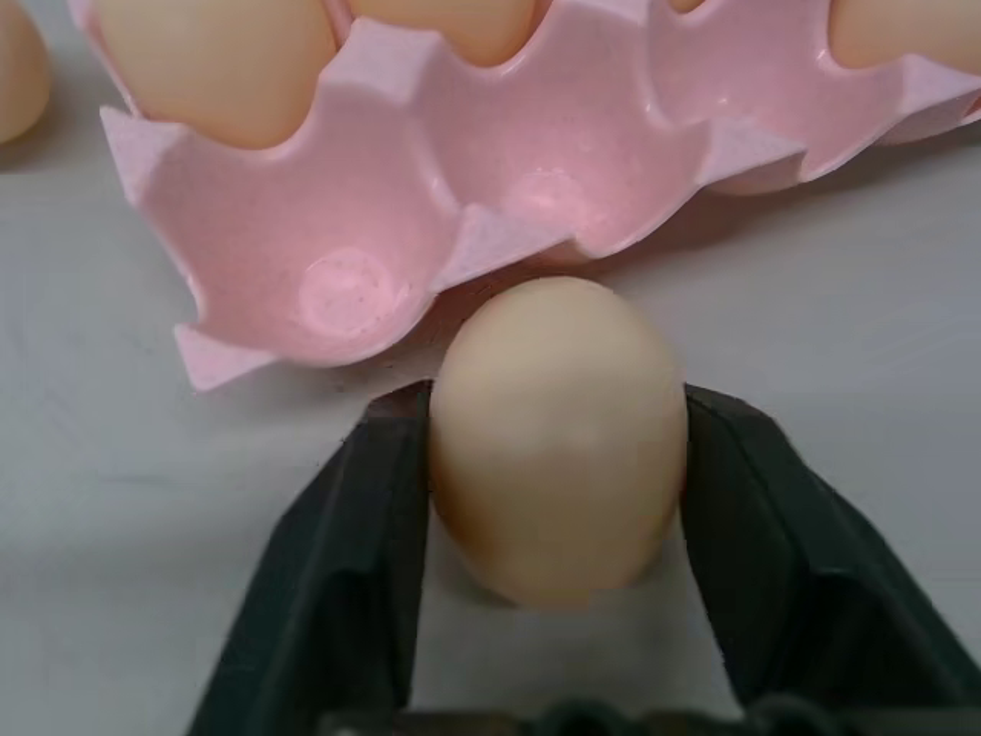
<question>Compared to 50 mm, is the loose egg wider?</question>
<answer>no</answer>
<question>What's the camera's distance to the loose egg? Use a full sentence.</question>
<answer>Seen from the camera, the loose egg lies at a depth of 78 mm.</answer>
